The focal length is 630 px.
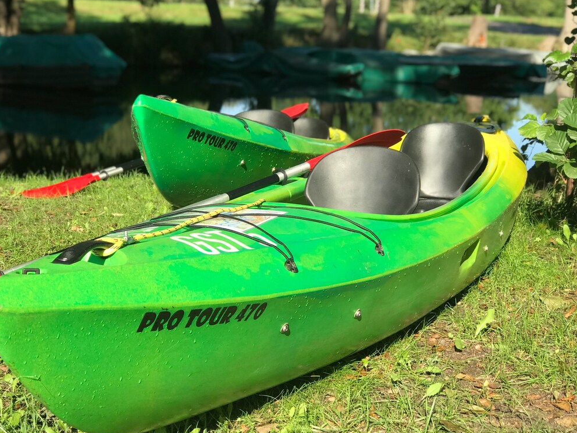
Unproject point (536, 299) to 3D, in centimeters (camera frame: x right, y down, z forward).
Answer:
(153, 51, 390)

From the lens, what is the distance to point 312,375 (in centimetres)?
320

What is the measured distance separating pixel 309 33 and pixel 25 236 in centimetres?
2797

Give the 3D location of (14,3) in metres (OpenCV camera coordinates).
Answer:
(-9.19, -7.15, 20.96)

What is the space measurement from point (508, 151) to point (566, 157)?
58 centimetres

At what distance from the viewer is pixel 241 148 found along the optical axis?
5440mm

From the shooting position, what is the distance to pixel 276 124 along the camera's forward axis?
6424 mm

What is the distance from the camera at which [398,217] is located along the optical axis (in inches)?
130

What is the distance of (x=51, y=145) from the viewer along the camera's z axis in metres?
11.1

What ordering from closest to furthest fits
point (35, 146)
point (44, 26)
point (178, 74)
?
point (35, 146) → point (178, 74) → point (44, 26)

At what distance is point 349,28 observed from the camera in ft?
113

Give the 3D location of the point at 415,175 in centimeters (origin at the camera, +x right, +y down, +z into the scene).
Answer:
(75, -24, 370)

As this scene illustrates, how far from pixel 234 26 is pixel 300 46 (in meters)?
4.06

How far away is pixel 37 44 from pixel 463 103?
1231 centimetres

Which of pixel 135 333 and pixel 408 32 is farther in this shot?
pixel 408 32

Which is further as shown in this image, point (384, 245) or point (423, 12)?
point (423, 12)

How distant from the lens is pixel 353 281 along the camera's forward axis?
2.86 meters

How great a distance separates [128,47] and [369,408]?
22875 millimetres

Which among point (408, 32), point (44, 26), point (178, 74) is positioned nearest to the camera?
point (178, 74)

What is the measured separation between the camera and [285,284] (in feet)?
8.60

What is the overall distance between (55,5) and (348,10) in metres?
17.0

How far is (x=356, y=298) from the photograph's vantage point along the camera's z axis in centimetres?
290

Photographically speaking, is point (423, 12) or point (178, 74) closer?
point (178, 74)
